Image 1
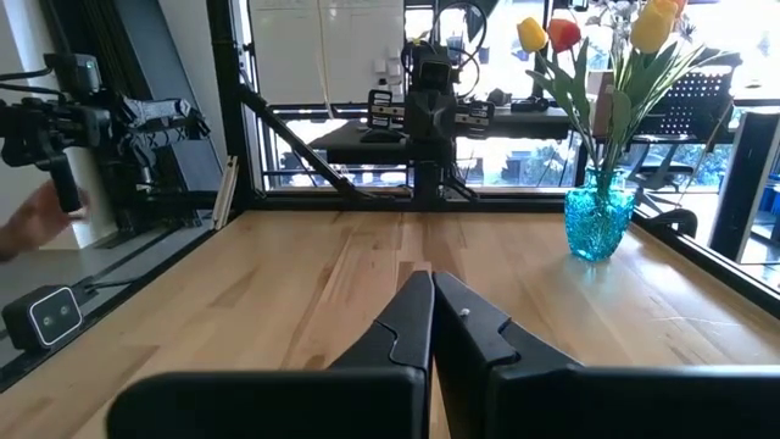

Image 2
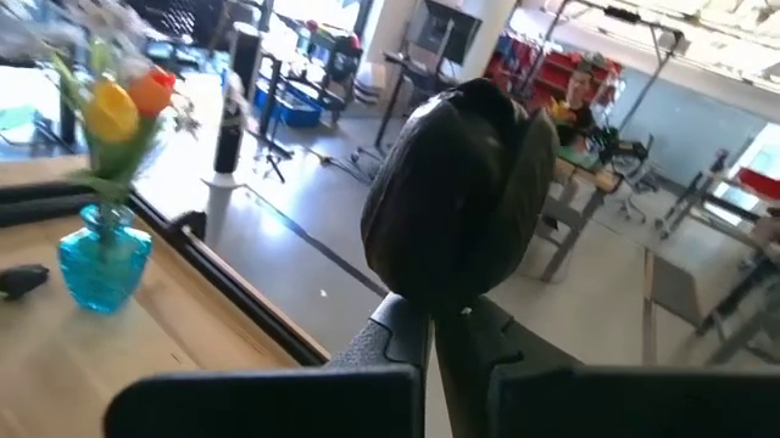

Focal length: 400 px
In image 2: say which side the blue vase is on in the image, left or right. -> left
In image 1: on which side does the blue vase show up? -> right
